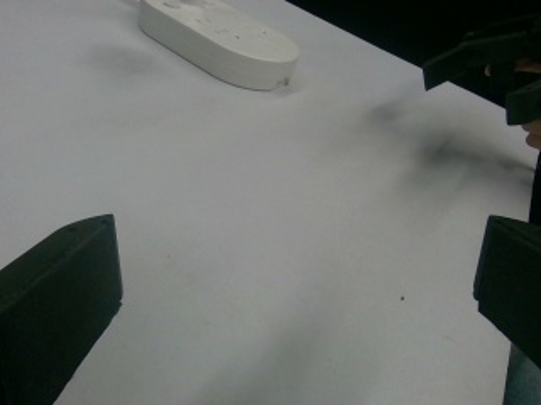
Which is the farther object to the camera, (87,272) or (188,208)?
(188,208)

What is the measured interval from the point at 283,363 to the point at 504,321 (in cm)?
10.1

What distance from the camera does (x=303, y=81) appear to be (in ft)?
1.27

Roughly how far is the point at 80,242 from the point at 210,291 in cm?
10.8

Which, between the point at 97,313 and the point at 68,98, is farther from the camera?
the point at 68,98

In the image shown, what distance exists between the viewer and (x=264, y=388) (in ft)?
0.49

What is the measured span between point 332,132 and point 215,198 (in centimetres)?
14.7

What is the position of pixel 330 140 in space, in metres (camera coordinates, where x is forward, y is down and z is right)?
(0.313, -0.053, 0.051)

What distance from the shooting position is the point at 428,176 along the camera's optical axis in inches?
12.45

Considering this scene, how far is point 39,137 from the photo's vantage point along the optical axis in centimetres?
21.5

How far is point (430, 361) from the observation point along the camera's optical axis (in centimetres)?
18.2

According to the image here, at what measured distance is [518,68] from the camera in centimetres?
30.9

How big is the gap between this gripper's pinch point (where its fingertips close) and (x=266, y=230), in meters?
0.10

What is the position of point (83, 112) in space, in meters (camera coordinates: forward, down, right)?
(0.244, -0.061, -0.127)

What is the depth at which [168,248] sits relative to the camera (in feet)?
0.60

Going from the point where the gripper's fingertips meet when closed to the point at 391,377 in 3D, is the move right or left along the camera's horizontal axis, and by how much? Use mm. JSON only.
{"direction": "right", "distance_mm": 48}

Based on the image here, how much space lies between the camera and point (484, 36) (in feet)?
1.02

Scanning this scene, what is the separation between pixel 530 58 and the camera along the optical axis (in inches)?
11.54

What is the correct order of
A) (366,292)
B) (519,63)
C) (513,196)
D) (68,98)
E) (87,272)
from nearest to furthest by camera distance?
(87,272) < (366,292) < (68,98) < (519,63) < (513,196)

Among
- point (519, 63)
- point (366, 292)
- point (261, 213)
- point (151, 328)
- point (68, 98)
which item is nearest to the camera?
point (151, 328)

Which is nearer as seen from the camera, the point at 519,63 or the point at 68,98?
the point at 68,98

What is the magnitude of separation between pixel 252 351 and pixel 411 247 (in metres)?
0.14

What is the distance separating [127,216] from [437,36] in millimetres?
595

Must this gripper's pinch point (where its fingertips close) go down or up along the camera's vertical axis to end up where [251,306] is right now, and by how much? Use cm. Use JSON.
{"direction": "down", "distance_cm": 4.3}

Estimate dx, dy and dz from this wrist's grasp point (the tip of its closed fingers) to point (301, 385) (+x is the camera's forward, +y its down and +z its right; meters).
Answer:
(0.042, 0.071, 0.005)

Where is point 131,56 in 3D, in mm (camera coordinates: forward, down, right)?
(320, -130, -124)

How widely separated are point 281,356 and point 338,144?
0.20m
